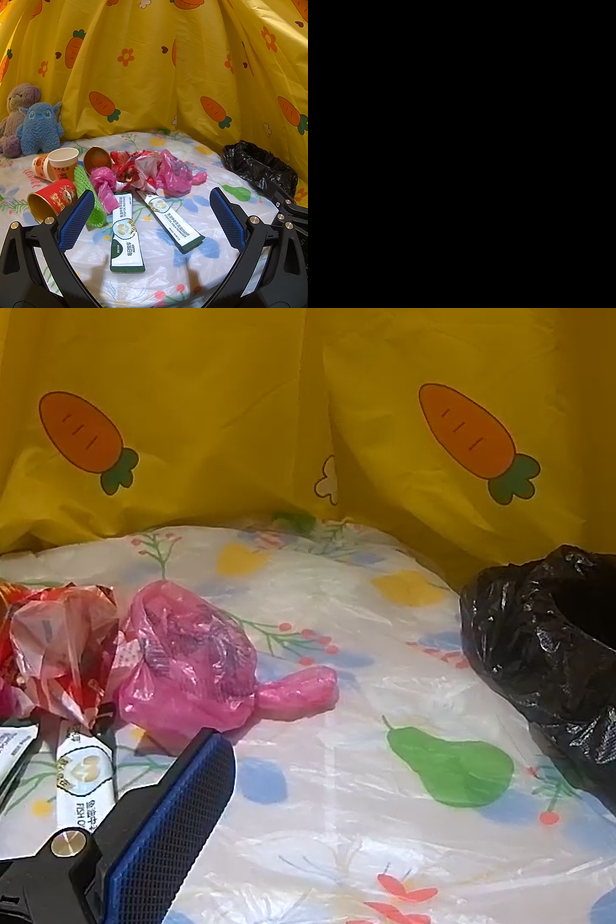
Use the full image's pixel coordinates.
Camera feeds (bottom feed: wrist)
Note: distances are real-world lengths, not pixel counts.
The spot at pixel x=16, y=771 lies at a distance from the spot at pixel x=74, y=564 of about 13.7 in.
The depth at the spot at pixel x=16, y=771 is 10.6 in.
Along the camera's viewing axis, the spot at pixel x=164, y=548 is 23.2 in out.
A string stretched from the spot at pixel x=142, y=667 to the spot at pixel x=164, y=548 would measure 12.9 in.
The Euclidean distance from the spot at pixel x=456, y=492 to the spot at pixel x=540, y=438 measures 4.9 in.
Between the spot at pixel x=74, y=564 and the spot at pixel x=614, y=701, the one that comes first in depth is the spot at pixel x=614, y=701.
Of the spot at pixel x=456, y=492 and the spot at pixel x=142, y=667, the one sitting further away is the spot at pixel x=456, y=492.
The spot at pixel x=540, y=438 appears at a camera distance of 18.9 in.
